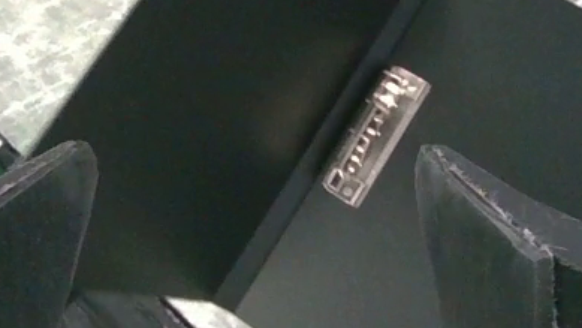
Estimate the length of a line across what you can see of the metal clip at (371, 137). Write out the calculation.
True size ≈ 10.0 cm
Opposite edges: (337, 196), (411, 73)
Size in the image = √((411 - 337)² + (196 - 73)²) = 144 px
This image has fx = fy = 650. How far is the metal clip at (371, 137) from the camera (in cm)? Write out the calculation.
Depth = focal length · true size / size in the image = 650 · 10.0 / 144 = 45.1 cm
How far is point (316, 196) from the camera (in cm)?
44.8
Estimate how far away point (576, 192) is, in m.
0.425
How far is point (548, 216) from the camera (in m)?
0.098
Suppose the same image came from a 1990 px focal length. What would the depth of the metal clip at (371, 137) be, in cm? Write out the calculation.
Depth = focal length · true size / size in the image = 1990 · 10.0 / 144 = 138.2 cm
